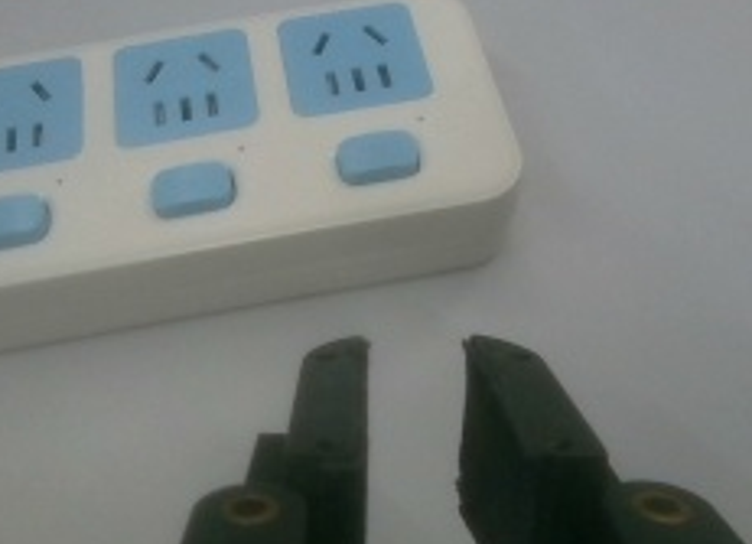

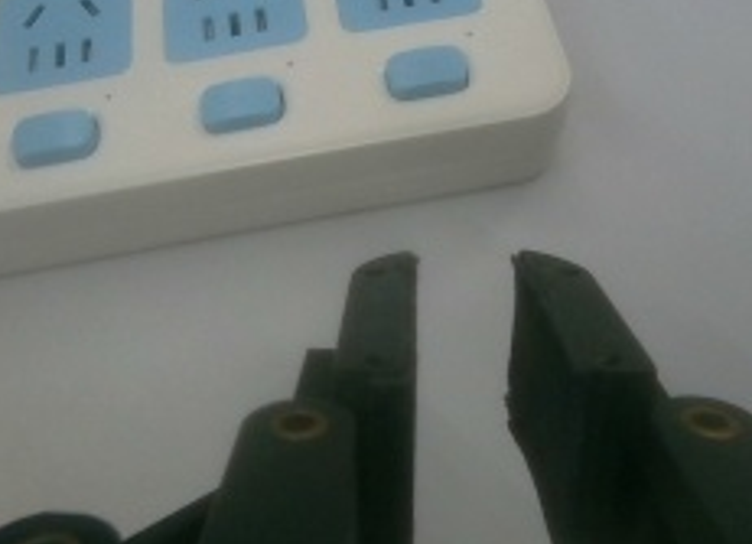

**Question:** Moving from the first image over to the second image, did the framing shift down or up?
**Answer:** down

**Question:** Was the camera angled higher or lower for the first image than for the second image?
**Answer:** higher

